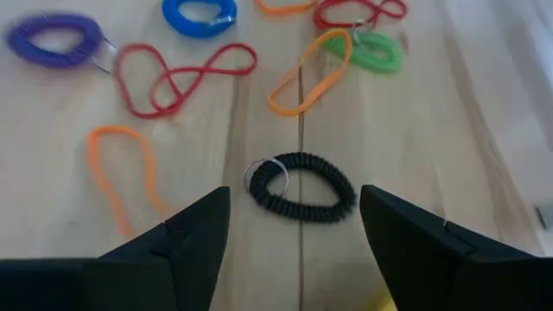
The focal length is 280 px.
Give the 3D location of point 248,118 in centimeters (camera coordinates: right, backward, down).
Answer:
(-1.6, -17.5, -2.2)

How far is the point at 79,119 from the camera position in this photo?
16.3cm

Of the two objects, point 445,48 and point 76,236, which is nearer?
point 76,236

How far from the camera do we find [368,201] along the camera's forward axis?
10.0 cm

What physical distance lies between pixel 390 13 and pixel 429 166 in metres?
0.134

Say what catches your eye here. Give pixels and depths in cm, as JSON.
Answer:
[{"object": "purple coil", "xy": [54, 40], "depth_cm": 18.2}, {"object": "blue coil", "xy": [200, 15], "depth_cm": 20.6}, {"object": "green coil", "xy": [376, 52], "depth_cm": 20.9}]

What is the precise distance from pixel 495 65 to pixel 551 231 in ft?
0.425

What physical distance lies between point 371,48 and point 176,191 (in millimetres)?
169

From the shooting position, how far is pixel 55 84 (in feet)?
0.557

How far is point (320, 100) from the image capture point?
18.7 centimetres

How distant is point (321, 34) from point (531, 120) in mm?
164

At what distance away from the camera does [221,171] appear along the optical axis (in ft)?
0.524

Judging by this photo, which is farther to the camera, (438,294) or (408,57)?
(408,57)

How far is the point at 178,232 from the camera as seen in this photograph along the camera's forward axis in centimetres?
6.8

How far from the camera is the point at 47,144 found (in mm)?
154

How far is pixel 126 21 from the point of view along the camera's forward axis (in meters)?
0.196

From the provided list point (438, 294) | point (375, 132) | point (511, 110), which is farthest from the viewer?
point (511, 110)

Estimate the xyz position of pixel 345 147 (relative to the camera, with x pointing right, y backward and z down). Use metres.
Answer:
(0.044, -0.175, -0.005)
